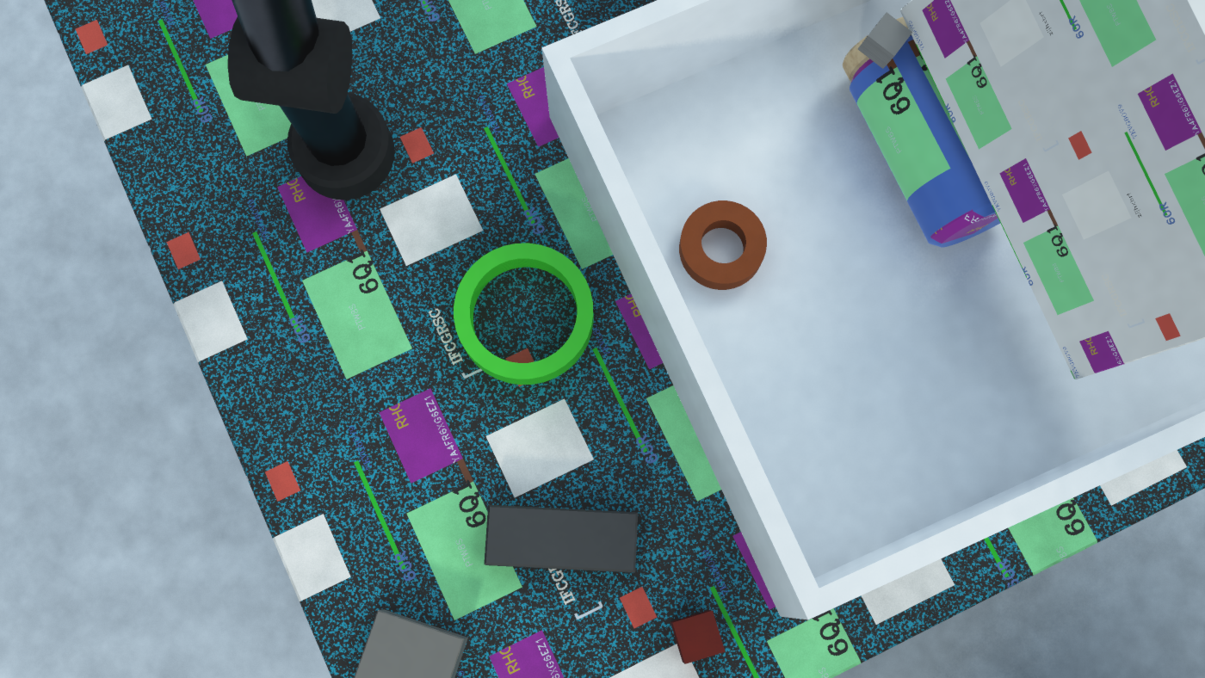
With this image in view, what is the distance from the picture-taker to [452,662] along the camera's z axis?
82.2 cm

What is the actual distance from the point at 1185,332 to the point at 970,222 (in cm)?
16.4

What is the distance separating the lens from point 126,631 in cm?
149.7

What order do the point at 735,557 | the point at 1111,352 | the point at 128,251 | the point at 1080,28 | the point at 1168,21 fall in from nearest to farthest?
the point at 1168,21
the point at 1080,28
the point at 1111,352
the point at 735,557
the point at 128,251

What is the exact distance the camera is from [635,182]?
0.915 metres

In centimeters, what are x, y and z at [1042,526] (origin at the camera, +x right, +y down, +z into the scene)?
(30.8, 13.2, 86.6)

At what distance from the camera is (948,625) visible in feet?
4.913

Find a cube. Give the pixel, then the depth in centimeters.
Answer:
(885, 40), 82.8 centimeters

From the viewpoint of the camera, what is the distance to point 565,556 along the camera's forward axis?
0.840 m

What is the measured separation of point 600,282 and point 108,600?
3.027 feet

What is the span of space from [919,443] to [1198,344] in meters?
0.216

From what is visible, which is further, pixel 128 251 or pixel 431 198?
pixel 128 251

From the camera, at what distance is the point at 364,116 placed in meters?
0.892

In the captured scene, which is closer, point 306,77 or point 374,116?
point 306,77

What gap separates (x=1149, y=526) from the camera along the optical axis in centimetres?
152.1

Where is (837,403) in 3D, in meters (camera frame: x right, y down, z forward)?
(0.168, 0.046, 0.881)

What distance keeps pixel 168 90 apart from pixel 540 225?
301 mm

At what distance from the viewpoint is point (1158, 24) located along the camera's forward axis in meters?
0.676
